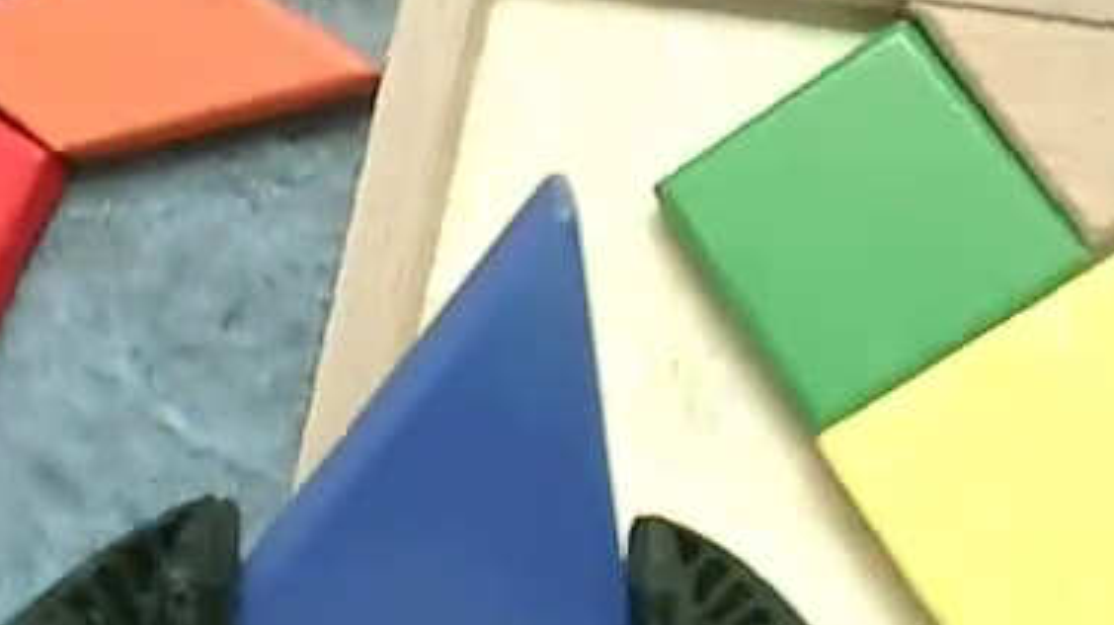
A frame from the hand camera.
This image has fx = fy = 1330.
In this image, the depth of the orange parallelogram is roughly 19.0 centimeters.
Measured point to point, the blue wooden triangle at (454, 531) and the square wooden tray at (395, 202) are 7.4 centimeters apart.
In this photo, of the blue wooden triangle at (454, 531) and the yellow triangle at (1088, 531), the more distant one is the yellow triangle.
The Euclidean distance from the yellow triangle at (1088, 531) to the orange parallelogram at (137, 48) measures 13.4 centimeters.
